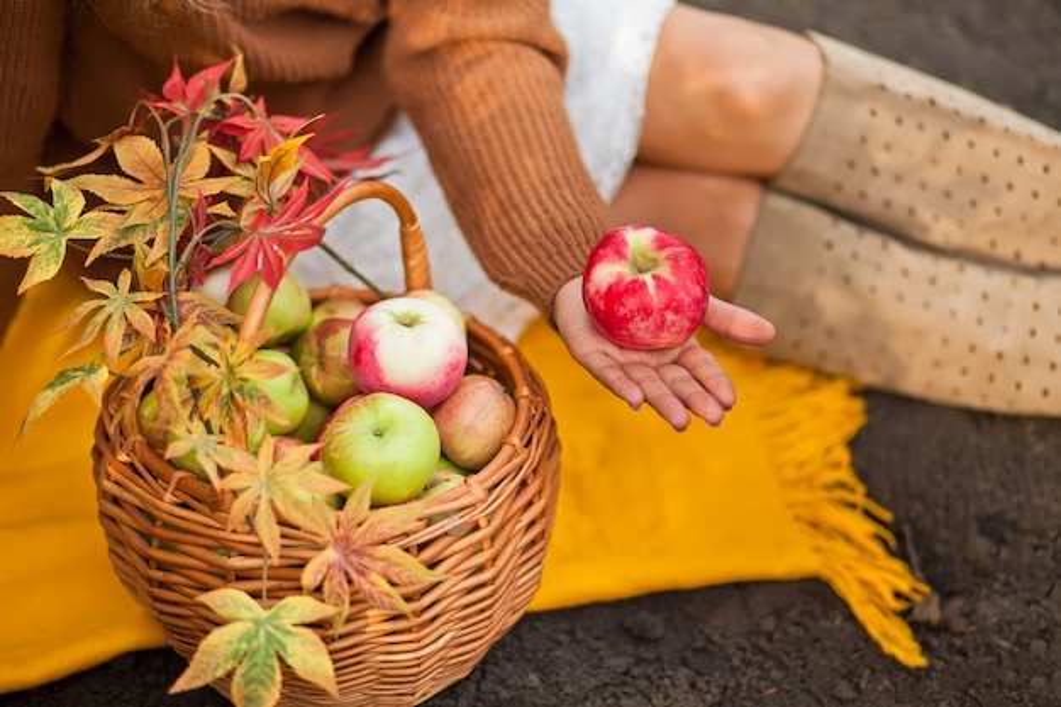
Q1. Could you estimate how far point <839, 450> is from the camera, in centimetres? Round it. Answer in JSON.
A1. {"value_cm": 144}

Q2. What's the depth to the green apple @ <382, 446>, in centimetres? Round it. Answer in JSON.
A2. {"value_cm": 103}

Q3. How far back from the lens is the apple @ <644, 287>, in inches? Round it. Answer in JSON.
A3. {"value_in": 43}

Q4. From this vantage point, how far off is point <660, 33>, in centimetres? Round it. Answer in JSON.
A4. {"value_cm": 141}

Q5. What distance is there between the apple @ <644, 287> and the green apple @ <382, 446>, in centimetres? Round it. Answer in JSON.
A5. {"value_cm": 20}

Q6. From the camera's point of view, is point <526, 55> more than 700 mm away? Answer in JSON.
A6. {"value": true}

